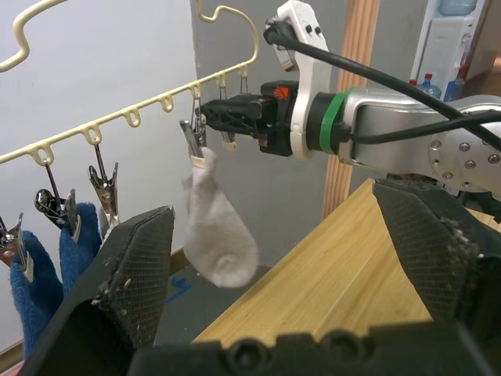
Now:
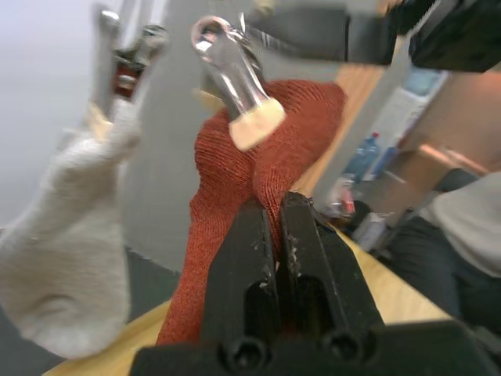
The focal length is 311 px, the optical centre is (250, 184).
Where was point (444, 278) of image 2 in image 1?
out of view
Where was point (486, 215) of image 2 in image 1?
out of view
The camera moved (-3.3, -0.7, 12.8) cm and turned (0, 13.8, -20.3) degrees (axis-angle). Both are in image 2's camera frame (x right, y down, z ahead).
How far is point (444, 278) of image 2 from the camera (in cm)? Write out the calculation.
In image 1: out of view, so can't triangulate
Depth by eye: about 87.3 cm
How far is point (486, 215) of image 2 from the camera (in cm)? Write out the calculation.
In image 1: out of view, so can't triangulate
Depth by eye: about 89.6 cm
